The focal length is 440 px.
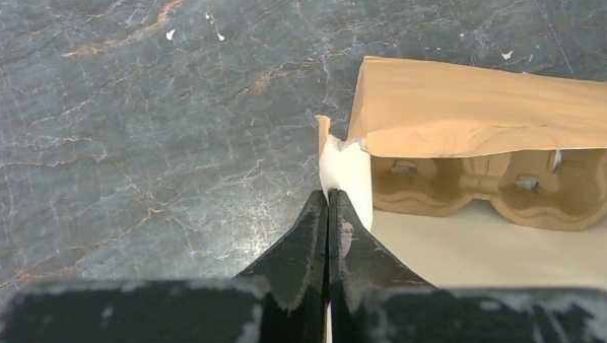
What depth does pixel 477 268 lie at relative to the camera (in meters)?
0.326

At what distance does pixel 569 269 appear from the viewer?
32.6 centimetres

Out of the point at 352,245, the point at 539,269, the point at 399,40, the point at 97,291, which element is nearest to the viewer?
the point at 97,291

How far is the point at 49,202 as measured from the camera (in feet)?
1.346

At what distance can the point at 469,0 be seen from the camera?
0.396 meters

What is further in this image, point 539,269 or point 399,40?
point 399,40

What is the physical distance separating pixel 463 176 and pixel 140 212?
281 millimetres

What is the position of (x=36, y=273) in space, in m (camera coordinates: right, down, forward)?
(-0.235, 0.089, 0.408)

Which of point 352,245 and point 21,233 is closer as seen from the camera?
point 352,245

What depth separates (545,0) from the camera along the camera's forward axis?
392 mm

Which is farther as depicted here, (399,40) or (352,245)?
(399,40)

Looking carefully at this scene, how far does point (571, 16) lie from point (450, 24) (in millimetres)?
118

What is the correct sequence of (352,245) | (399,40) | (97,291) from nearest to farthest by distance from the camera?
(97,291)
(352,245)
(399,40)

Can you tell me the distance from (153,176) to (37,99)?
0.428 feet

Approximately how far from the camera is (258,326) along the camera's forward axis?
35 millimetres

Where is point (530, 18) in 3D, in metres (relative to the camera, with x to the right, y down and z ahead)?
(0.215, -0.145, 0.392)

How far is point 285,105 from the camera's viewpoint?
40.2 centimetres

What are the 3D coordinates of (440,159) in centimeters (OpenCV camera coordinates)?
(11.3, -1.0, 35.4)

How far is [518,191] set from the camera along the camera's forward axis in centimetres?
34.5

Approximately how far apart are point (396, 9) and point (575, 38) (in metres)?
0.172

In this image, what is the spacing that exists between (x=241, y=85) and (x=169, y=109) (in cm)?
6.9

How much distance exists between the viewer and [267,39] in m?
0.405

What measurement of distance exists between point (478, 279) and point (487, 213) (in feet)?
0.193
